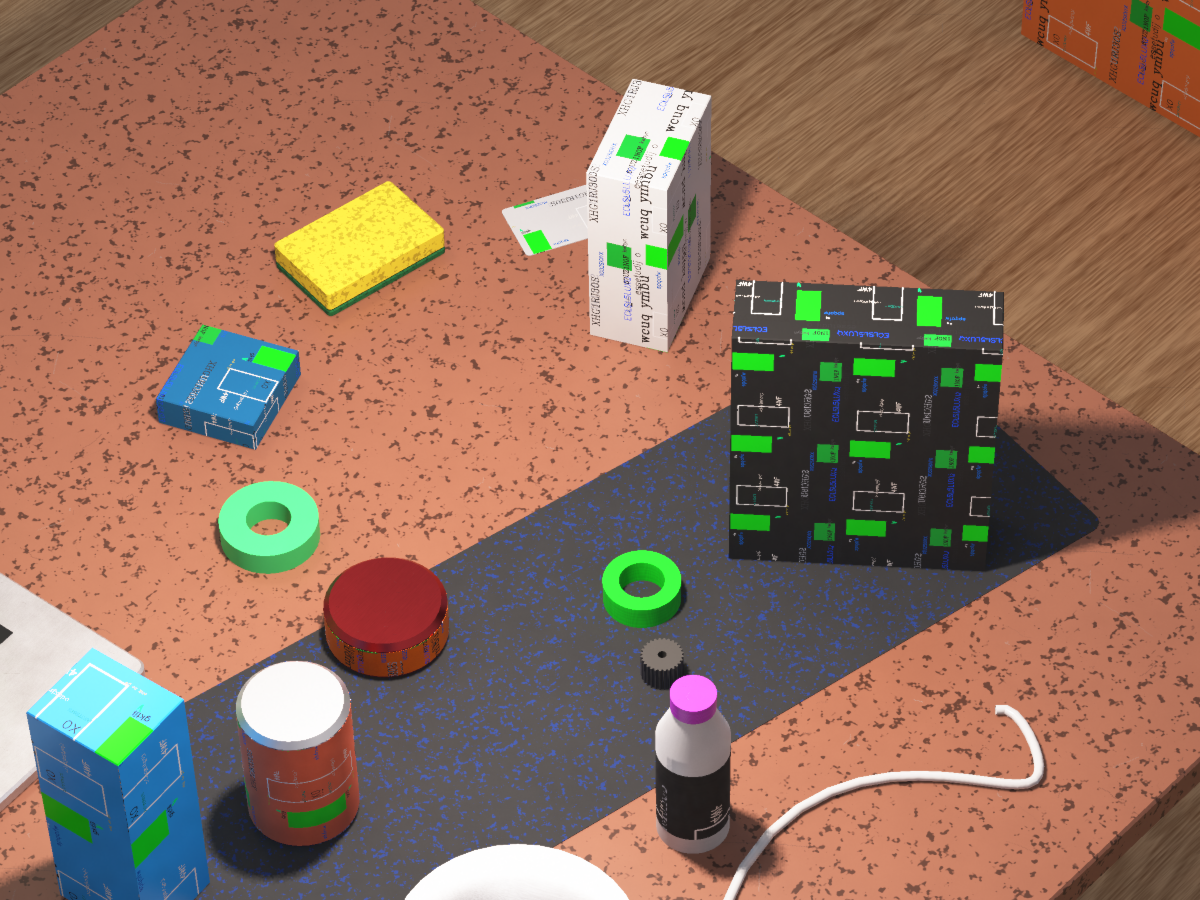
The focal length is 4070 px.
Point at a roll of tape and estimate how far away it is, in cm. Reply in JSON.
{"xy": [275, 546], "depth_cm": 283.5}
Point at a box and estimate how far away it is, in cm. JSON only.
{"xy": [228, 386], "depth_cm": 292.9}
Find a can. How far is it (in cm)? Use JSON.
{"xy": [298, 753], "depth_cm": 260.4}
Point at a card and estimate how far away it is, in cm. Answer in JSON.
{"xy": [550, 221], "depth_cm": 307.6}
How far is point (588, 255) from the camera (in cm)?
293.5
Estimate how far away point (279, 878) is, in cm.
266.4
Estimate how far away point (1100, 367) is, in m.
3.90
